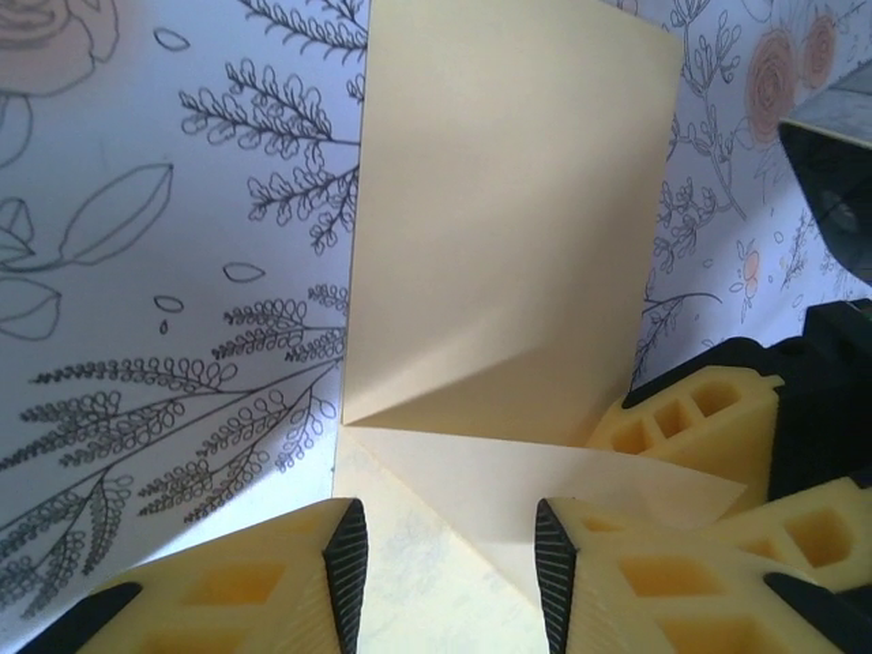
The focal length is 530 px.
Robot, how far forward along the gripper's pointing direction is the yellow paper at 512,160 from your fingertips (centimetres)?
Roughly 6 centimetres
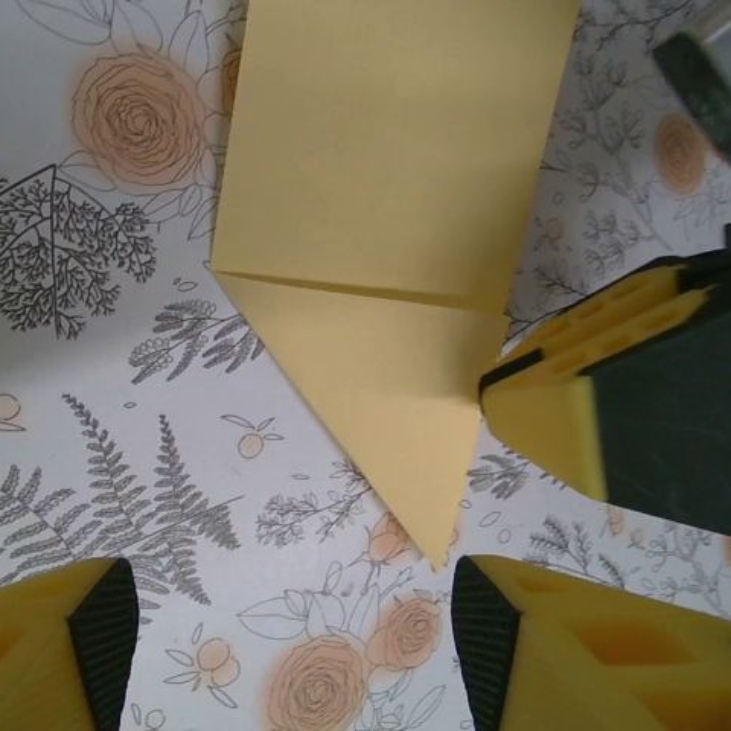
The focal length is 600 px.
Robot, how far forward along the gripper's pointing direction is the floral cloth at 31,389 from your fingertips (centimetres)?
Roughly 7 centimetres
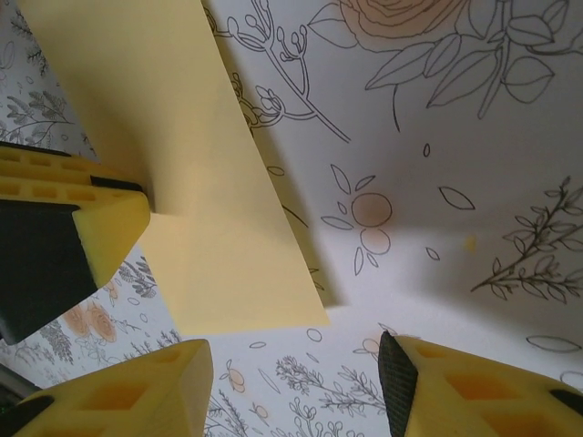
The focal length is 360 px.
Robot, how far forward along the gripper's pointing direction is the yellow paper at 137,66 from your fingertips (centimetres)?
Roughly 9 centimetres
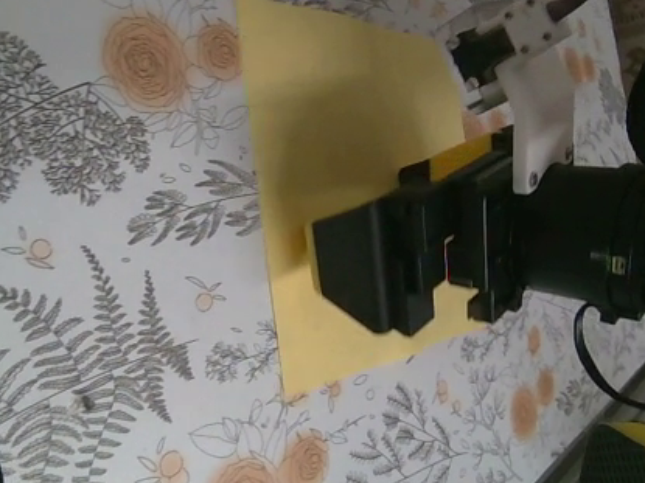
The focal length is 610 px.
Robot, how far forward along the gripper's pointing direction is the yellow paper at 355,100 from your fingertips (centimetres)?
Roughly 27 centimetres
